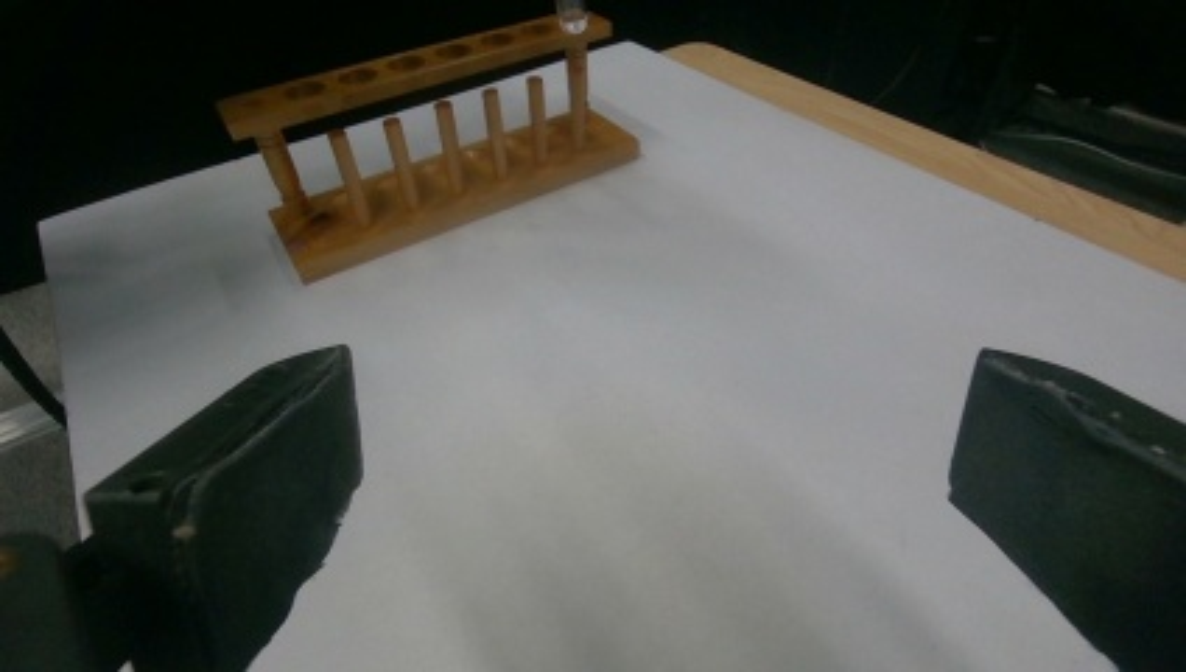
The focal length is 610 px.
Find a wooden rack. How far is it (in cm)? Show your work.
Pixel: (348, 225)
Edges: (277, 187), (585, 106)
Apparent span = √((585 - 277)² + (187 - 106)²) = 318 px
Real span ≈ 19.9 cm
Distance = focal length · real span / apparent span = 610 · 19.9 / 318 = 38.2 cm
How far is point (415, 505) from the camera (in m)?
0.24
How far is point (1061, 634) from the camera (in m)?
0.20
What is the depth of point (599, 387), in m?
0.29
